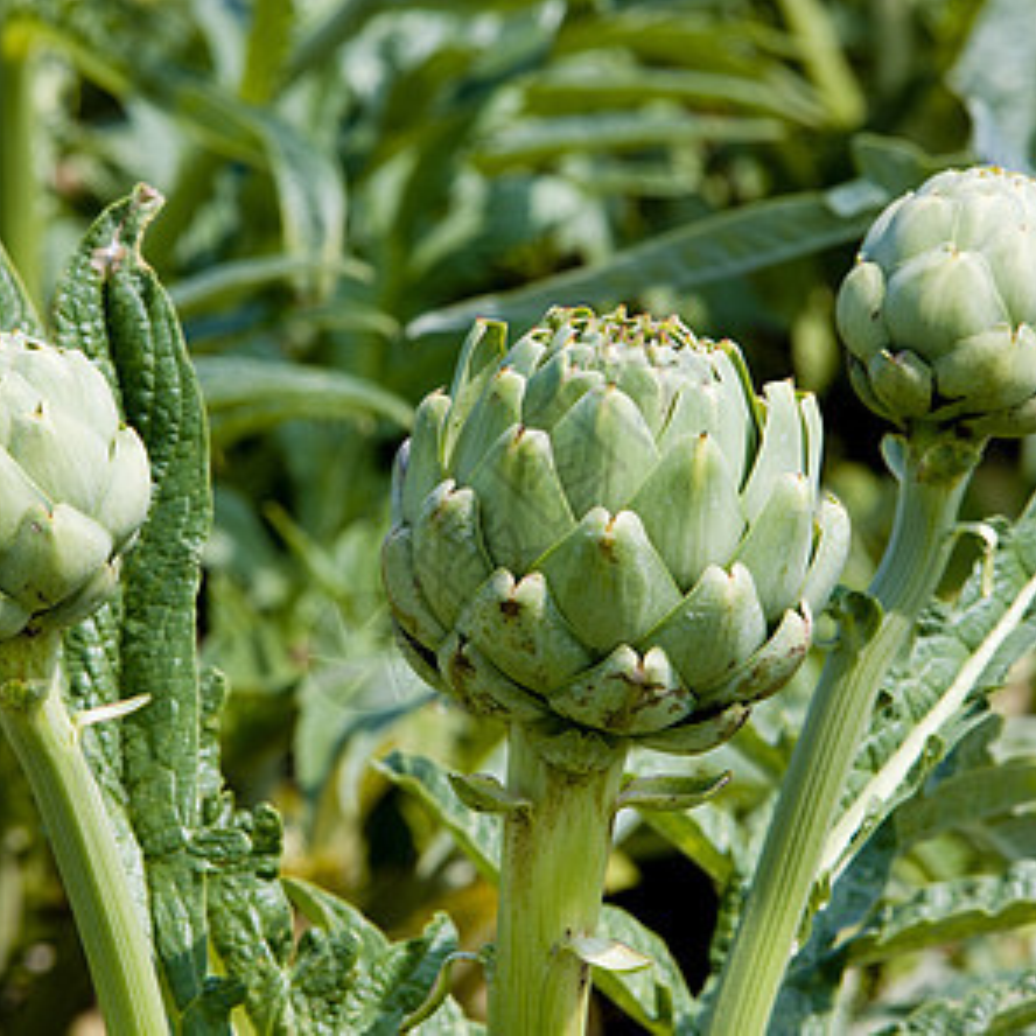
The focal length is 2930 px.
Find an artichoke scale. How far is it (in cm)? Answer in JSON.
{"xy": [691, 509], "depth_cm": 59.8}
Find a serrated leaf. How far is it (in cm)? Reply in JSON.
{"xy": [152, 572], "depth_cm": 72.3}
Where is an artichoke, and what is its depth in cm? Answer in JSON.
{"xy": [610, 533], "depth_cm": 59.2}
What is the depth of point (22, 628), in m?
0.63
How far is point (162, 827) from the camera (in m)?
0.71
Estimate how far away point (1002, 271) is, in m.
0.68
